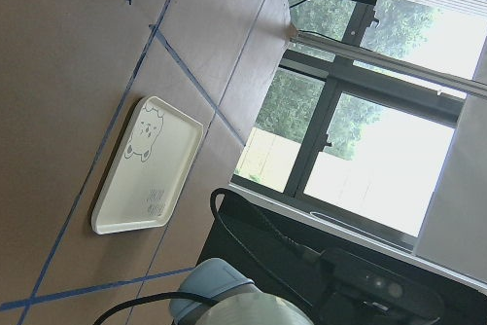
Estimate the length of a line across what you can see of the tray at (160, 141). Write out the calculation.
Real span ≈ 22.5 cm
Edge pixels: (124, 230), (174, 108)
Span in the image = √((174 - 124)² + (230 - 108)²) = 132 px
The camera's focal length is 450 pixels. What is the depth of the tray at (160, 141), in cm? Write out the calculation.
Distance from the camera = focal length · real span / span in the image = 450 · 22.5 / 132 = 76.7 cm
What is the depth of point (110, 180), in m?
0.655
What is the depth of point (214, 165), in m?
1.158
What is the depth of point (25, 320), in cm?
58.7
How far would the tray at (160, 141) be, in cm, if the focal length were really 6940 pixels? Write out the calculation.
Distance from the camera = focal length · real span / span in the image = 6940 · 22.5 / 132 = 1183.0 cm
